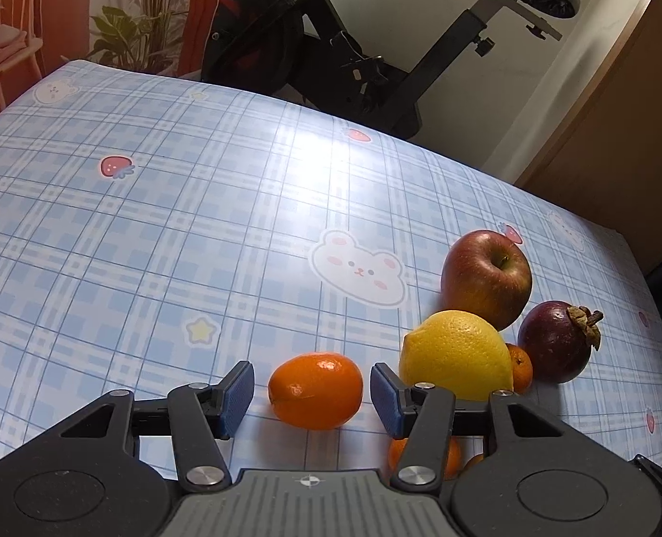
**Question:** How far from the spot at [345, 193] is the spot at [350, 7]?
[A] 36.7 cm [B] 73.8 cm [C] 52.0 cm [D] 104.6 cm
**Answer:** D

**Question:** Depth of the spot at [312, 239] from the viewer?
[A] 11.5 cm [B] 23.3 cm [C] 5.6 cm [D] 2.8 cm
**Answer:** B

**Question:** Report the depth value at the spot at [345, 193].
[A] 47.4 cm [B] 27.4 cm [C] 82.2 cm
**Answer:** B

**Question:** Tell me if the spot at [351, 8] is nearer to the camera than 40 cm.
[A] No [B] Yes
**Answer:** A

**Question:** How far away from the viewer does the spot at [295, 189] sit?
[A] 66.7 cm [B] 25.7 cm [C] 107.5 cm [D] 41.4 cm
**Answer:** B

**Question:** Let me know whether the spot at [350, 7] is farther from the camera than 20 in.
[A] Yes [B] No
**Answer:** A

